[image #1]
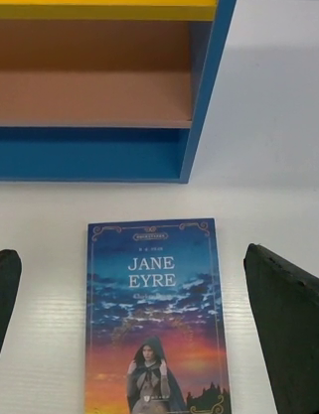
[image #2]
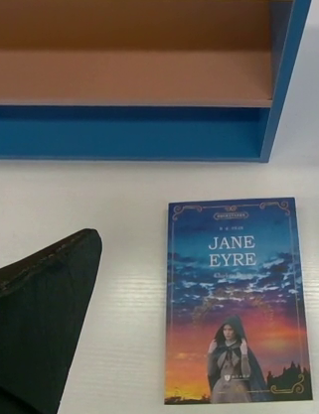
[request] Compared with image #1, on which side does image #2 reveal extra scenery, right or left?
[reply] Left
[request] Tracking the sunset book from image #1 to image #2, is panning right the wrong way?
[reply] No
